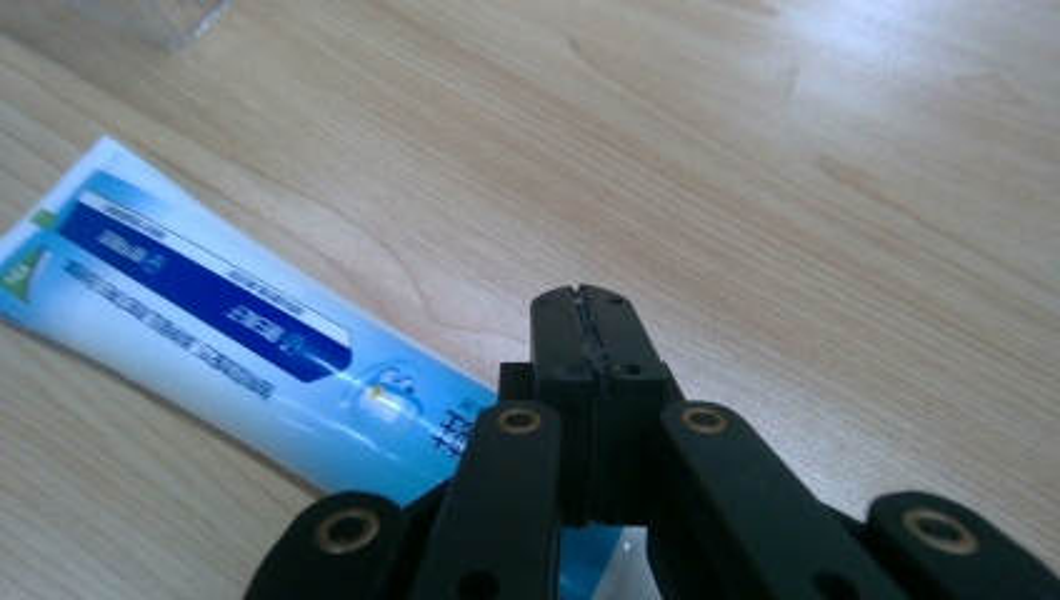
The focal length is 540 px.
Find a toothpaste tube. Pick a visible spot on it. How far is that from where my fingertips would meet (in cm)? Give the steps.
Where the fingertips would meet: at (571, 341), depth ~ 11.2 cm
Toothpaste tube: at (138, 281), depth ~ 13.1 cm
Ahead = object depth - fingertip depth = 13.1 - 11.2 = 1.9 cm
Right of the fingertips ~ -10.3 cm
Down from the fingertips ~ -1.3 cm
Total distance = sqrt(ahead**2 + right**2 + down**2) = sqrt(1.9**2 + (-10.3)**2 + (-1.3)**2) = 10.6 cm
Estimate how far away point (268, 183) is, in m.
0.170
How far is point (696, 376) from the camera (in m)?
0.145
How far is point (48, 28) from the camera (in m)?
0.197
